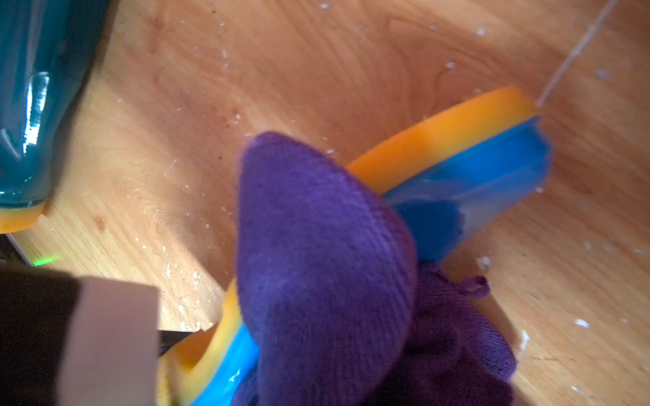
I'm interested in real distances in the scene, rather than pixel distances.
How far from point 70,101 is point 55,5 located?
73 millimetres

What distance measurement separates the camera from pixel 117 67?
20.0 cm

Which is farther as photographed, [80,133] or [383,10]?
[80,133]

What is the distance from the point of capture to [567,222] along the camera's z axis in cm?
12.3

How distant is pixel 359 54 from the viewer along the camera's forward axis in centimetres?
14.3

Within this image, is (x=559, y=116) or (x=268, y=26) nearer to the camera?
(x=559, y=116)

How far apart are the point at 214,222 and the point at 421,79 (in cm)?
17.0

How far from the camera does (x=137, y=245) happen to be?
0.216 m

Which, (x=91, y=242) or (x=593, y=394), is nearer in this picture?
(x=593, y=394)

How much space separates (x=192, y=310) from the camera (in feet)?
0.665

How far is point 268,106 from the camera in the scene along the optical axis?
0.163 meters

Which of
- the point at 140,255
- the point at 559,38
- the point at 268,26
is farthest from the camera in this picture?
the point at 140,255

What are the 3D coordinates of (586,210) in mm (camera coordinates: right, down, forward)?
(127, 3, 121)

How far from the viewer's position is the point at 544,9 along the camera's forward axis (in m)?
0.117

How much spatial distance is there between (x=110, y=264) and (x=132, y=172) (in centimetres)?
9.5

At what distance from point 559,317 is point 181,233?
9.97 inches

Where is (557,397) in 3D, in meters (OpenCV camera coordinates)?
(0.123, 0.096, 0.132)

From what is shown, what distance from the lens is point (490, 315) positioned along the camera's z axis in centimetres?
13.7

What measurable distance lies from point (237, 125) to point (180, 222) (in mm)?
92

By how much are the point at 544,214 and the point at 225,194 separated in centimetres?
19.7

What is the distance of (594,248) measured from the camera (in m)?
0.121

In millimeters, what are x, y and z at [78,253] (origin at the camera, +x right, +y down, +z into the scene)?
(-262, 50, 244)

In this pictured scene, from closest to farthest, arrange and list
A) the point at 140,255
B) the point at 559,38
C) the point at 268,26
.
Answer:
the point at 559,38
the point at 268,26
the point at 140,255
